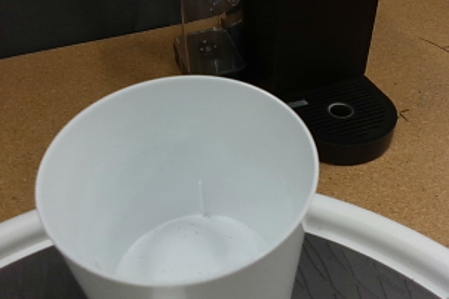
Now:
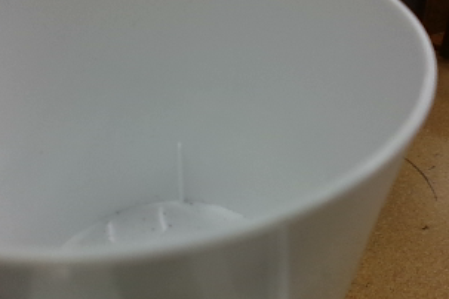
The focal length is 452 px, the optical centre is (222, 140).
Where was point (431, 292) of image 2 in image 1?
out of view
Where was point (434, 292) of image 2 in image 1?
out of view
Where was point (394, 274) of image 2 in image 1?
[432, 156]
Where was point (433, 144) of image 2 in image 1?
out of view
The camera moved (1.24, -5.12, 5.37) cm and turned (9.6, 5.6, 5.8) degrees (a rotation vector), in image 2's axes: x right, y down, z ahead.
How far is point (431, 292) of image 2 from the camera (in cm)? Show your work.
In image 1: out of view, so can't triangulate
Estimated depth ≈ 42.1 cm
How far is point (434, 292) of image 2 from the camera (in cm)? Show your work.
In image 1: out of view, so can't triangulate
Estimated depth ≈ 42.1 cm
